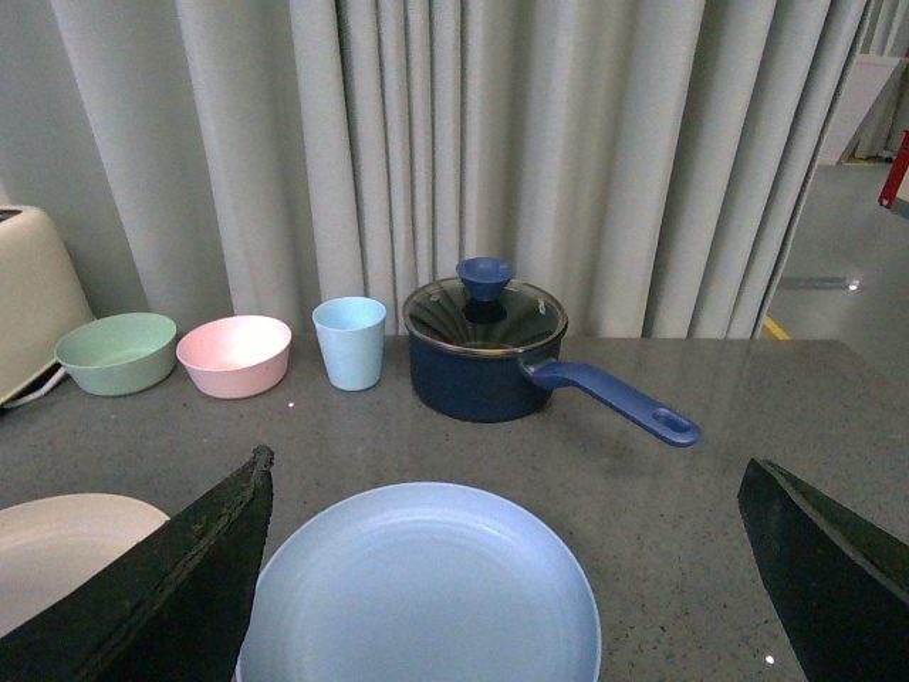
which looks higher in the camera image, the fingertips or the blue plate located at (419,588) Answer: In the camera image, the fingertips appear higher than the blue plate located at (419,588).
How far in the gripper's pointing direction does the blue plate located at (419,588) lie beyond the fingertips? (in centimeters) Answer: Close to 18.3 cm.
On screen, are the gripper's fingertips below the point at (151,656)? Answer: No.
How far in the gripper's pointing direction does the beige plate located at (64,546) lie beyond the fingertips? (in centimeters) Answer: Close to 20.8 cm.
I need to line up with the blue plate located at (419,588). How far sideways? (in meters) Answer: Something like 0.033 m left.
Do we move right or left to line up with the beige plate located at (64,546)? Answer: Left.
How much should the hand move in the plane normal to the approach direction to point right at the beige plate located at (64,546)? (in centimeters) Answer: It's 29.7 cm left and 26.5 cm down in the gripper's frame.
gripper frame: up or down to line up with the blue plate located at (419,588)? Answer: To aim directly at the blue plate located at (419,588), the end effector must shift, in its own frame, down.
